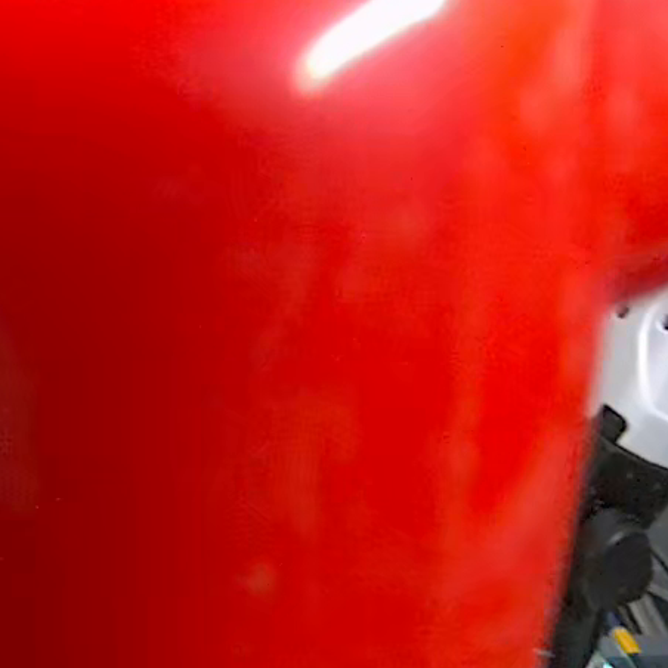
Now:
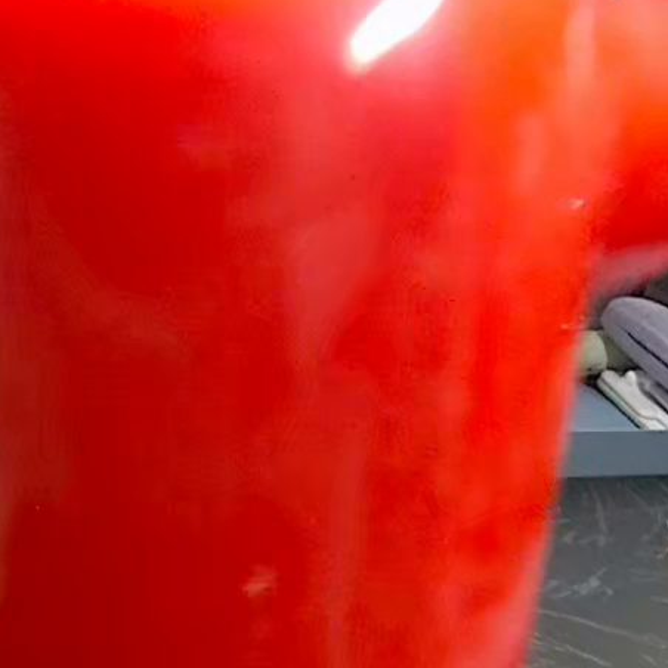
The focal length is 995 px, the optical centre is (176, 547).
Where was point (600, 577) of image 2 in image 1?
out of view
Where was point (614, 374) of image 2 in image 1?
out of view
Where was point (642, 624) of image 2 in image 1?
out of view
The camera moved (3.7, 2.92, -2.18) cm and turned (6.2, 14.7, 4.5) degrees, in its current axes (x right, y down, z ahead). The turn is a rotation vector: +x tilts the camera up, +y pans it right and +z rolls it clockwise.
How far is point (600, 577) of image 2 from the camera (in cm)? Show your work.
In image 1: out of view, so can't triangulate
Depth by eye ≈ 65.7 cm
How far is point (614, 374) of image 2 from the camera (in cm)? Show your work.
In image 1: out of view, so can't triangulate
Depth by eye ≈ 83.7 cm
